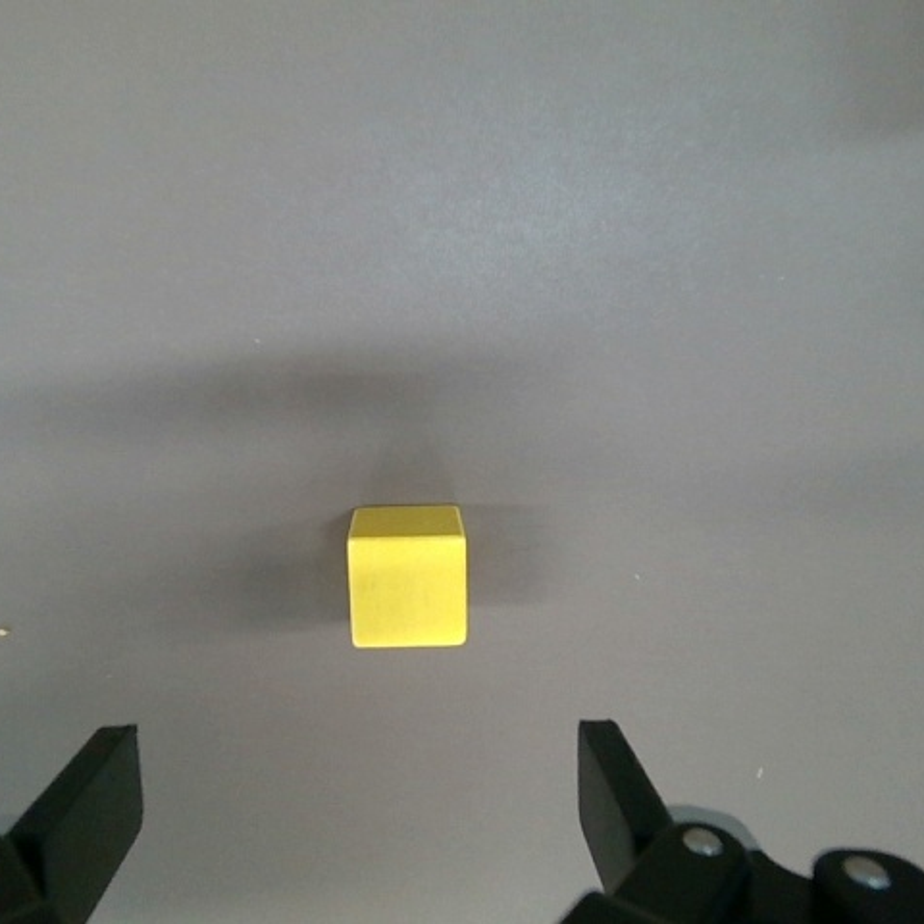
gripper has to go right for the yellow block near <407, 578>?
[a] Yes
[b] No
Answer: [a] Yes
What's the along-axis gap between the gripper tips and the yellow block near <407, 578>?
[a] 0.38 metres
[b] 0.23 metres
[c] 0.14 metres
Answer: [c] 0.14 metres
